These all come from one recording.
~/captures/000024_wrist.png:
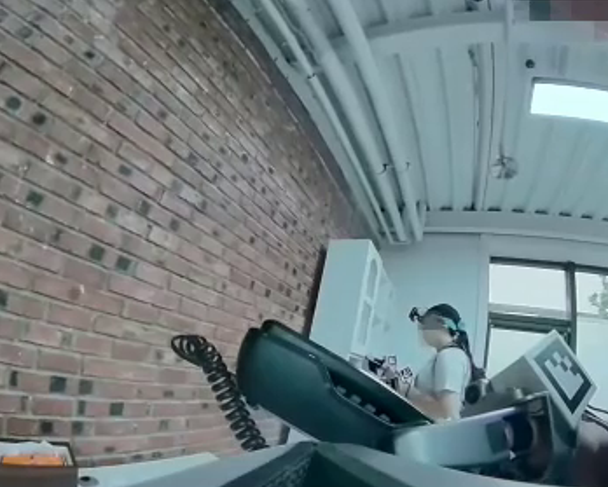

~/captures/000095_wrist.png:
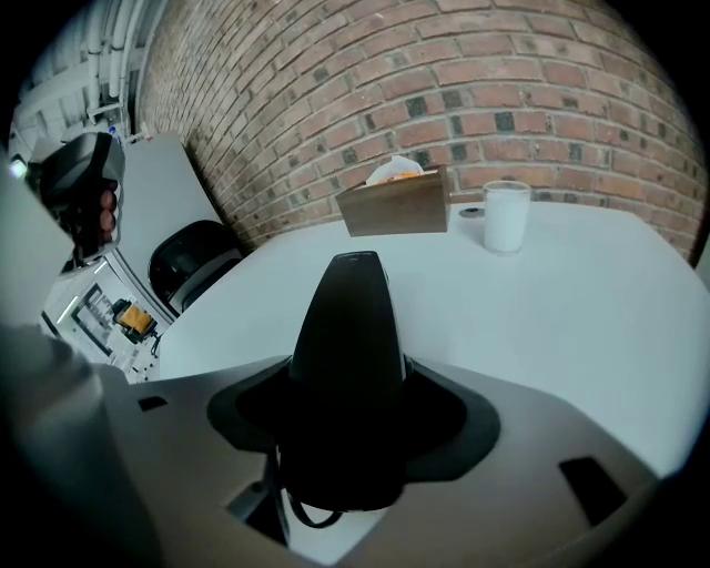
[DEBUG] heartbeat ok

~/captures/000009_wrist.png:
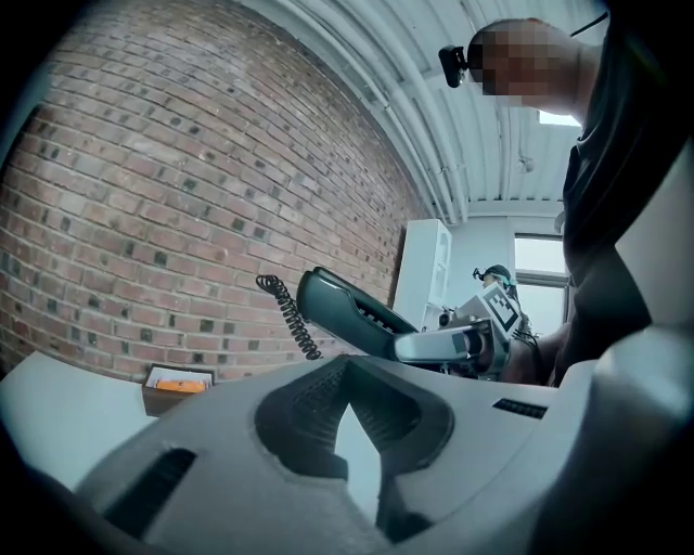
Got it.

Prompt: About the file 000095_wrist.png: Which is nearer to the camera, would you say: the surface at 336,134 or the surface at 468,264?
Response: the surface at 468,264

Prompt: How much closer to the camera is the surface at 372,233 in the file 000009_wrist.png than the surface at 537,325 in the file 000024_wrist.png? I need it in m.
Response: 0.95 m

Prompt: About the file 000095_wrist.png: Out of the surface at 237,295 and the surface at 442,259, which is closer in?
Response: the surface at 442,259

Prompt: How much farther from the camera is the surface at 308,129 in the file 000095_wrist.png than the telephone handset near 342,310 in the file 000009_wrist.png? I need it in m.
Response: 0.21 m

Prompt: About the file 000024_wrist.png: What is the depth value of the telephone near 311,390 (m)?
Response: 0.14 m

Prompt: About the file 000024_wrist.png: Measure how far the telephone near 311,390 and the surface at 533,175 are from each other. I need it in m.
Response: 2.71 m

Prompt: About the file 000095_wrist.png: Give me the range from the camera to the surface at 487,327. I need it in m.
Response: 0.12 m

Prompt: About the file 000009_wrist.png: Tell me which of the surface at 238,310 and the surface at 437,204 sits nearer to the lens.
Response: the surface at 238,310

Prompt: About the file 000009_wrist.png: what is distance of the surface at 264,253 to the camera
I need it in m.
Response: 0.56 m

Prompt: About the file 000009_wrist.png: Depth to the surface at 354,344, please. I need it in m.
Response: 0.16 m

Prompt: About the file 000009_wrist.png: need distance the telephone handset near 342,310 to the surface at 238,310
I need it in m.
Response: 0.53 m

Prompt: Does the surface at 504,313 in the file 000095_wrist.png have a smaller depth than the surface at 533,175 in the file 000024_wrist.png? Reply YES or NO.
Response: YES

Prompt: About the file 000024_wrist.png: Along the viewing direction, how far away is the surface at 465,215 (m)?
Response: 2.54 m

